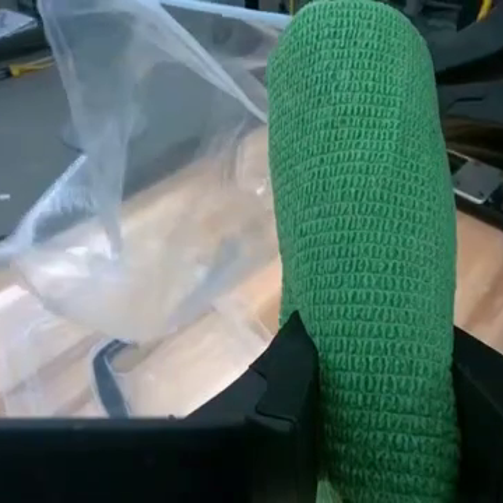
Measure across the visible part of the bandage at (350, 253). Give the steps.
Real size ≈ 3.6 cm
Endpoints: (281, 258), (456, 246)
Size in pixels = √((456 − 281)² + (258 − 246)²) = 175 px
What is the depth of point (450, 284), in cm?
8.8
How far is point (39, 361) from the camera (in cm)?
37.8
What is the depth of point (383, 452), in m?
0.074
